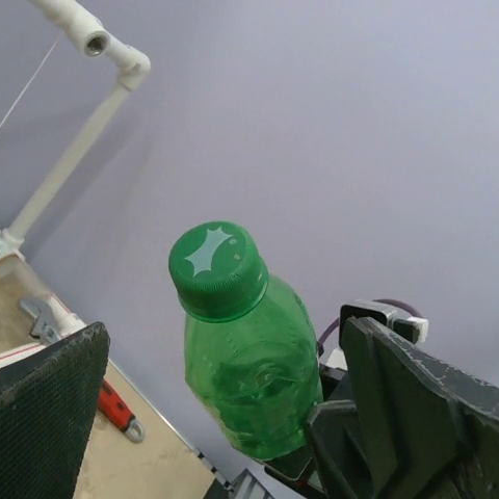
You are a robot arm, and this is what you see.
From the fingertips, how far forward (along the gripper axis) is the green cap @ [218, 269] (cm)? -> 1.1 centimetres
